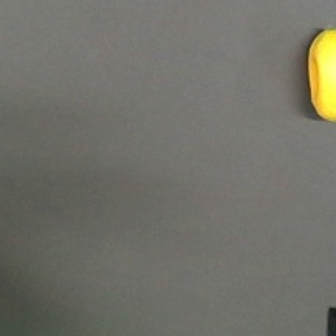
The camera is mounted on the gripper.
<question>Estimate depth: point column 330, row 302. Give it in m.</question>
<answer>Somewhere near 0.65 m.</answer>
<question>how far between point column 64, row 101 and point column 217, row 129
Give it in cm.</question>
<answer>approx 15 cm</answer>
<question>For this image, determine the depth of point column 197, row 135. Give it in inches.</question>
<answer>The depth is 24 in.</answer>
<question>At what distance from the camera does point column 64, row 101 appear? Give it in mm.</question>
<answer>Maybe 593 mm.</answer>
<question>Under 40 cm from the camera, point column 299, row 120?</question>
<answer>No</answer>
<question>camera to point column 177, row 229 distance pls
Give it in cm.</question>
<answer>63 cm.</answer>
